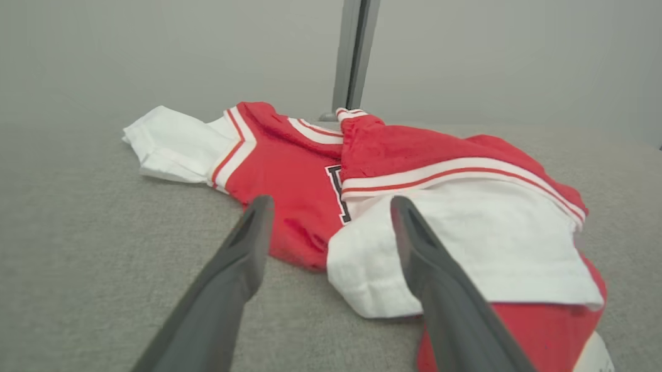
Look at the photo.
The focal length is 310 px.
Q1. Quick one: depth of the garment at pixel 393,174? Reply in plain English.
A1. Roughly 22 cm.

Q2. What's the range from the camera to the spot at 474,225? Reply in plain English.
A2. Its depth is about 15 cm.

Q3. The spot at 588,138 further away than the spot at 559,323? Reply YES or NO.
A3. YES

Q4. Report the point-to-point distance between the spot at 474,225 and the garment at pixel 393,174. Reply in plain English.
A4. ~8 cm

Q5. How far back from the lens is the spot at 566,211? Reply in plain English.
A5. The camera is 15 cm from the spot at 566,211.

